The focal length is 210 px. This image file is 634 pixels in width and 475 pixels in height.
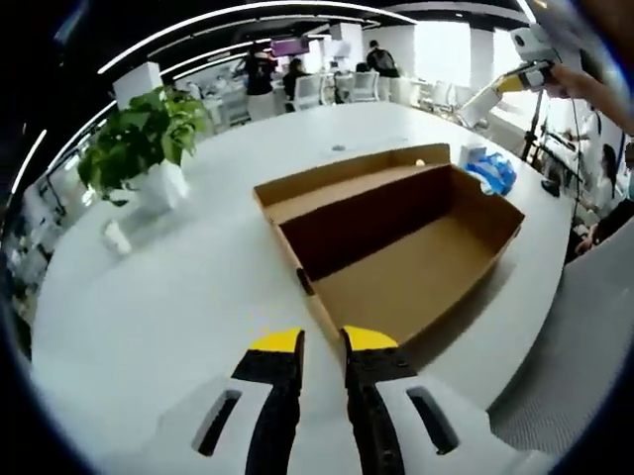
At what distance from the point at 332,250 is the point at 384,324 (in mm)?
111

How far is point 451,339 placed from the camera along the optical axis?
18.9 centimetres

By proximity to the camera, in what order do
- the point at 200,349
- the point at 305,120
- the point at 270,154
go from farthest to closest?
the point at 305,120 → the point at 270,154 → the point at 200,349

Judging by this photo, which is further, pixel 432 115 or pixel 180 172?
pixel 432 115

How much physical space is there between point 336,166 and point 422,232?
0.644 feet

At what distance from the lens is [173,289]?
262 mm

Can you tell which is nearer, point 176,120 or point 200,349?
point 200,349

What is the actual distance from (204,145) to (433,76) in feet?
18.39

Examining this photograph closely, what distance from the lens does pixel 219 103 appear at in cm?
232.6

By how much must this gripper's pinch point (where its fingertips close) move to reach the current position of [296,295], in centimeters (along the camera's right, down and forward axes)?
(-3.1, 2.2, 12.6)

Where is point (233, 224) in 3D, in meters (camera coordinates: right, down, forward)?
(-0.164, -0.022, 0.354)

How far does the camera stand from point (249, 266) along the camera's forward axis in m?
0.29

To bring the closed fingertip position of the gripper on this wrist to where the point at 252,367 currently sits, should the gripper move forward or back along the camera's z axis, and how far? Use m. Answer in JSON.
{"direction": "back", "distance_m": 0.052}

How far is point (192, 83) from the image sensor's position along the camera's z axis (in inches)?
156.16

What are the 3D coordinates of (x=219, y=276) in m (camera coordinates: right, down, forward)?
(-0.153, 0.059, 0.277)

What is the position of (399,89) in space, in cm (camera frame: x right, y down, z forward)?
(131.5, -255.7, 282.0)

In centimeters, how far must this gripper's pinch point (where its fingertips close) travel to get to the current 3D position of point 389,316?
13.0

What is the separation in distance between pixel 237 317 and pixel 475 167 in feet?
1.78

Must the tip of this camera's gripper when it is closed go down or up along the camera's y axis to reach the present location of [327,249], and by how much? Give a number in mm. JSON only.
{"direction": "up", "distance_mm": 34}

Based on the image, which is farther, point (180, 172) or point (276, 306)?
point (180, 172)

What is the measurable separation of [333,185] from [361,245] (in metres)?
0.14

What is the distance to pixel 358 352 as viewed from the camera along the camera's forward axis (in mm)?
80

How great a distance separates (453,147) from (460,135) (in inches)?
8.08

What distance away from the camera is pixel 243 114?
2475mm

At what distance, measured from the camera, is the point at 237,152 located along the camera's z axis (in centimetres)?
60.1

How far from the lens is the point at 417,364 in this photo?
178mm

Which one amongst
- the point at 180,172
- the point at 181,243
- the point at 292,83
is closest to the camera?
the point at 181,243
